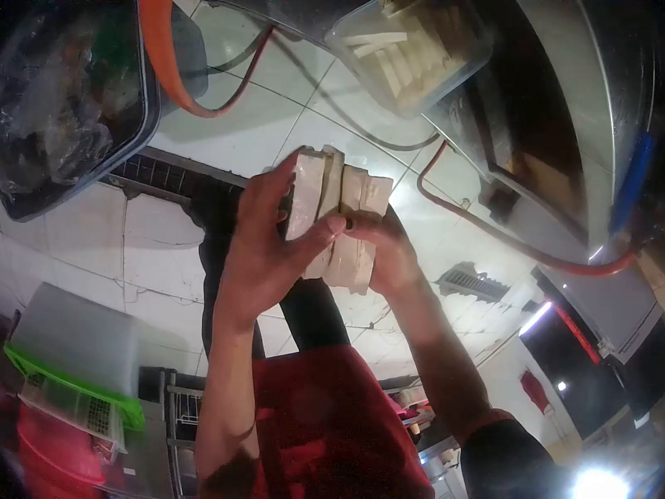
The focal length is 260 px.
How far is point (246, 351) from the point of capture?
8.68 inches

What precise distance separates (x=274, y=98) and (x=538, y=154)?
0.827 meters

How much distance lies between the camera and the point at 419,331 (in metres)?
0.284

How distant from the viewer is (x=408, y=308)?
0.281 m

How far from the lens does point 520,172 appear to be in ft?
2.146

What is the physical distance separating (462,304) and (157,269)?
1730 millimetres

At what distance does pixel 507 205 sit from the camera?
0.930m

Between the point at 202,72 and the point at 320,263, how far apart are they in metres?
0.601

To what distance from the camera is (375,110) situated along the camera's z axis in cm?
64.1

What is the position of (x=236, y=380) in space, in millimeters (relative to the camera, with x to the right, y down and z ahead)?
(-94, 126, 211)

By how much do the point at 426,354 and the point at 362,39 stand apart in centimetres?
47.6

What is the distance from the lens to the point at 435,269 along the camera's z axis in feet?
4.041

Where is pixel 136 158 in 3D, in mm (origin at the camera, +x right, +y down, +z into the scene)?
(-563, -258, 539)

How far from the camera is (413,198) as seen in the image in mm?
885

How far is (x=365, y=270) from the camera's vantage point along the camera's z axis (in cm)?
25.9

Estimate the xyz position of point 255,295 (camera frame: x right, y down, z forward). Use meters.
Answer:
(-0.062, 0.037, 0.200)

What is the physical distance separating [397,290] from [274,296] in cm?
13.9
